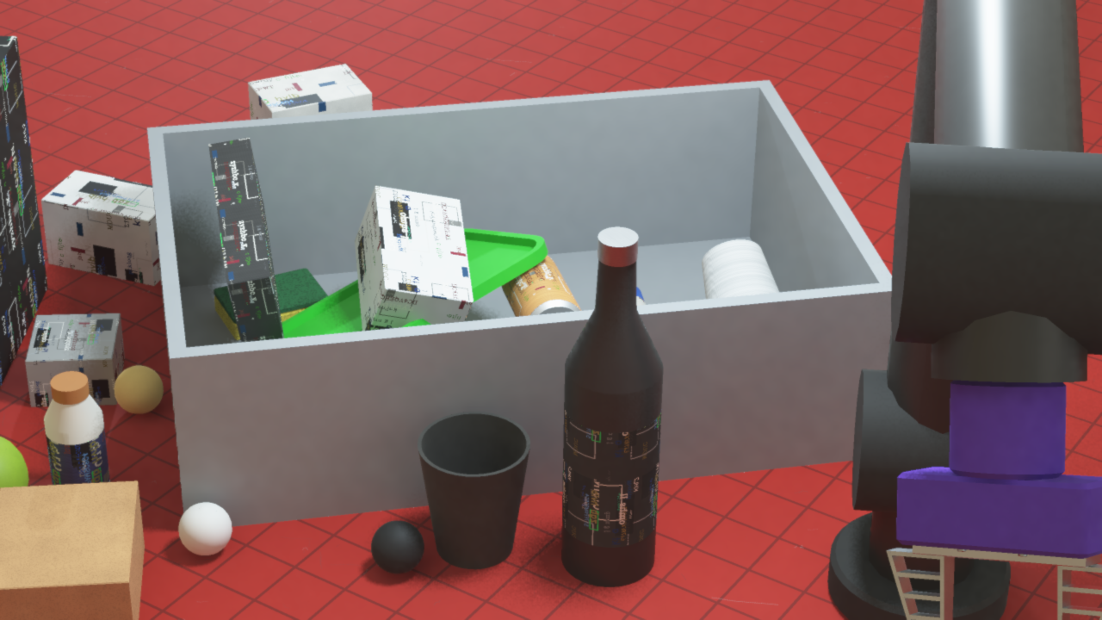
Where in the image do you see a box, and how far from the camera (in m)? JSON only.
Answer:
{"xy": [245, 241], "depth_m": 1.964}

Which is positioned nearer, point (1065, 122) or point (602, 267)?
point (1065, 122)

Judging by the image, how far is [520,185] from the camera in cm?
220.9

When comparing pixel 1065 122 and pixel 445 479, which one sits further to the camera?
pixel 445 479

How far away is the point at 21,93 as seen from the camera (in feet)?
6.818

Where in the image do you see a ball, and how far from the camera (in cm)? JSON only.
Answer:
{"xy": [139, 389], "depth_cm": 199.0}

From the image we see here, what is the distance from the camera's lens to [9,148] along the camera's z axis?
2.047 metres

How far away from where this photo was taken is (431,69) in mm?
2618

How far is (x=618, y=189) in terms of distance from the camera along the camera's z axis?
2.233 meters

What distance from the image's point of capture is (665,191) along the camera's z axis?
2245 mm

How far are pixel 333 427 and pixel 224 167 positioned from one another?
0.311 meters

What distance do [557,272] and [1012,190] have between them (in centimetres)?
86.8

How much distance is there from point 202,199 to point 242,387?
0.388 meters

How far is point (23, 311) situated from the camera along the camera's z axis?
2114 millimetres

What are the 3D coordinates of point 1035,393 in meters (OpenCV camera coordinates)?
(0.253, 0.044, 1.190)

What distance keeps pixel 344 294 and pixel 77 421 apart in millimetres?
309

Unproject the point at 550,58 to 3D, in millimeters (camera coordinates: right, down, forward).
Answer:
(-1, -293, 2647)

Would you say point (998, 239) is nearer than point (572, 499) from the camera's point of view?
Yes

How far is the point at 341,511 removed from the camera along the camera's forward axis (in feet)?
6.208
